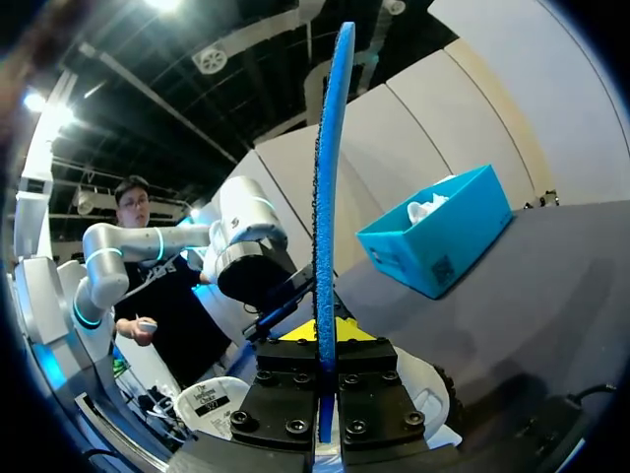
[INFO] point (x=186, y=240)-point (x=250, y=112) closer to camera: Point (x=186, y=240)
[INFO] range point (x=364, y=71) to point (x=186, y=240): 550 cm
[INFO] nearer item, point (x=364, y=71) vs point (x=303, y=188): Point (x=303, y=188)
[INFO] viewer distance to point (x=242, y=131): 455 cm
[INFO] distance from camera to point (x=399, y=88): 154 cm
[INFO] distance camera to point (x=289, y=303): 24 cm
